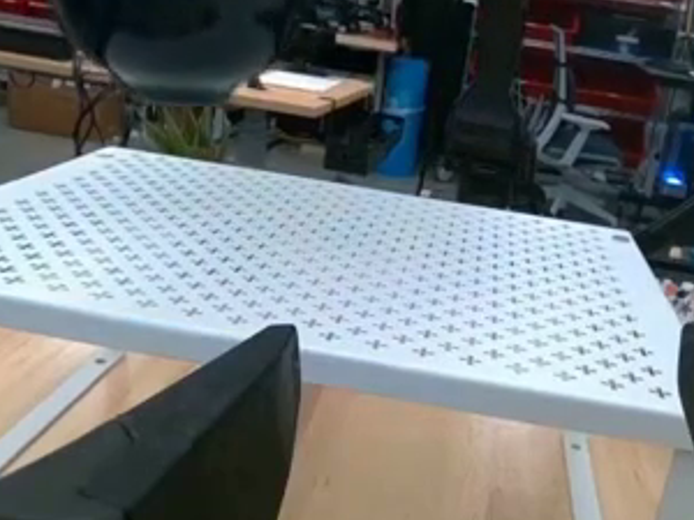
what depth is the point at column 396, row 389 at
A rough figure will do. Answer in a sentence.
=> The camera sees the point at column 396, row 389 at a depth of 24 centimetres.
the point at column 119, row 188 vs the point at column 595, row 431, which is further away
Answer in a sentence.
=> Between the point at column 119, row 188 and the point at column 595, row 431, the one lying at greater depth is the point at column 119, row 188.
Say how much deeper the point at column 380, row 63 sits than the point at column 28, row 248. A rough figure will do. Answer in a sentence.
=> The range offset of the point at column 380, row 63 beyond the point at column 28, row 248 is 294 centimetres.
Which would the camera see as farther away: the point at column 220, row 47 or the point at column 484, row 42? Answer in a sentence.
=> From the camera's viewpoint, the farther of the point at column 220, row 47 and the point at column 484, row 42 is the point at column 484, row 42.
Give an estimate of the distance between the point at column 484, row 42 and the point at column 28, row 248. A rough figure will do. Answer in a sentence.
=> The Euclidean distance from the point at column 484, row 42 to the point at column 28, row 248 measures 47 centimetres.
